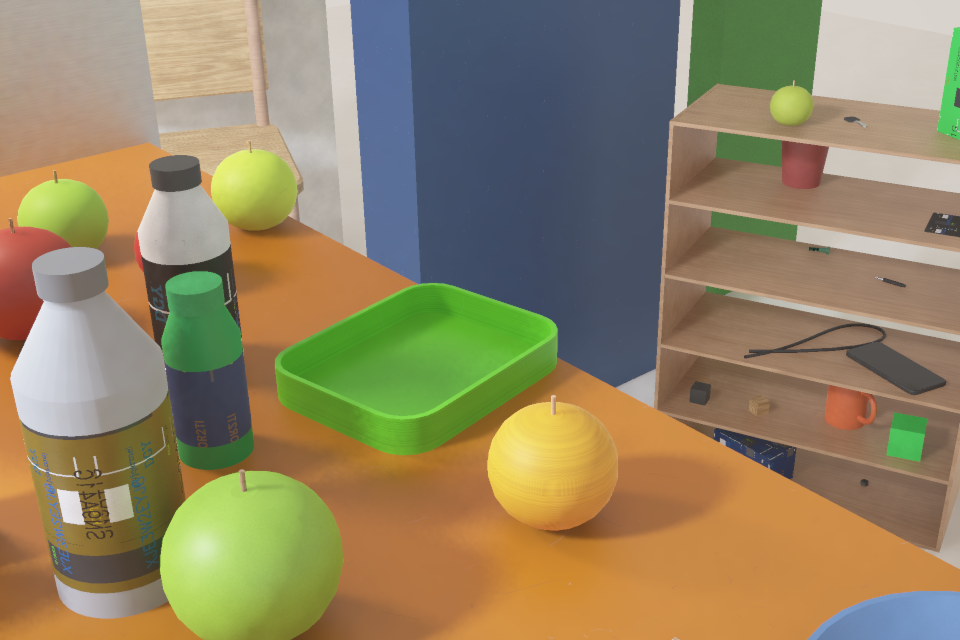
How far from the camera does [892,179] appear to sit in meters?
3.563

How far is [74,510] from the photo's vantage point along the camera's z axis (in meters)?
0.537

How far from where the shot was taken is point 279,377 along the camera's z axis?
0.729 metres

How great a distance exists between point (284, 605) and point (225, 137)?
7.075 feet

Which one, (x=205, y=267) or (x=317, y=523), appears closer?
(x=317, y=523)

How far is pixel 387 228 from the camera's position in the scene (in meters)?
2.067

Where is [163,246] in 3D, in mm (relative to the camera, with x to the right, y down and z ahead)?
(-191, -44, 723)

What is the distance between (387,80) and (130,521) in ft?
4.811

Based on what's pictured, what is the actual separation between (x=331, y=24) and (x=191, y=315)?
5070mm

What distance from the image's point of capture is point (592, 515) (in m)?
0.604

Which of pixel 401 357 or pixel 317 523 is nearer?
pixel 317 523

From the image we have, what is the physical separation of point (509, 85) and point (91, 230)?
119.5 centimetres

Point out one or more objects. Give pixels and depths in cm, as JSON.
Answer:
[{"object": "tray", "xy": [416, 367], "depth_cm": 77.1}]

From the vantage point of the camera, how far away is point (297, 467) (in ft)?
2.216

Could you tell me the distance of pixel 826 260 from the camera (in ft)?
6.762

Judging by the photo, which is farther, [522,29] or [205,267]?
[522,29]

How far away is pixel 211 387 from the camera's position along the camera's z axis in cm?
65.2

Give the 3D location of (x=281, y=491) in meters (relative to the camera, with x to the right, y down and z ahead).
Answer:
(-0.088, 0.076, 0.528)
